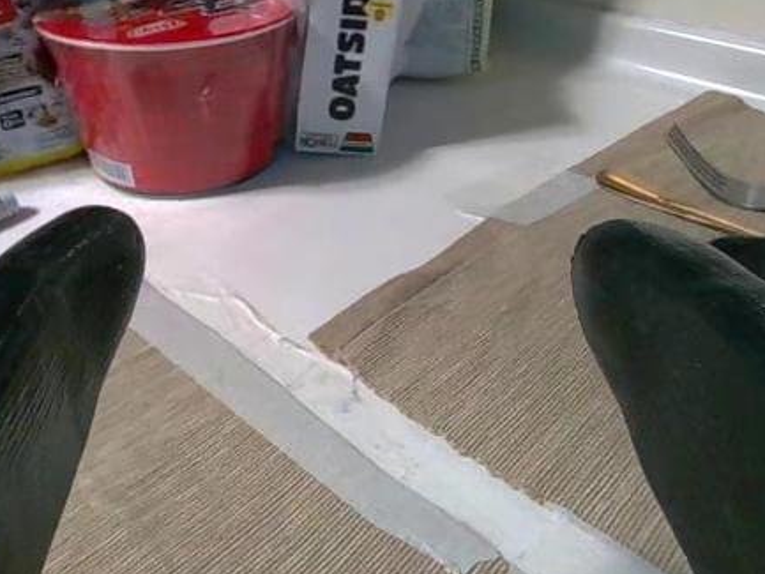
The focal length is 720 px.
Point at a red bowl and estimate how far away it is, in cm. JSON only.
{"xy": [172, 69], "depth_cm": 31.8}
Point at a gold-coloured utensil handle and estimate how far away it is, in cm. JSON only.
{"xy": [619, 184], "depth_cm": 35.6}
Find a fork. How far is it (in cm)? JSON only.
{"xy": [748, 196], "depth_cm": 34.4}
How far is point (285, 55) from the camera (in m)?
0.351
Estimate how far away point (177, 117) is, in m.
0.334
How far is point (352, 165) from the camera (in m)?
0.385
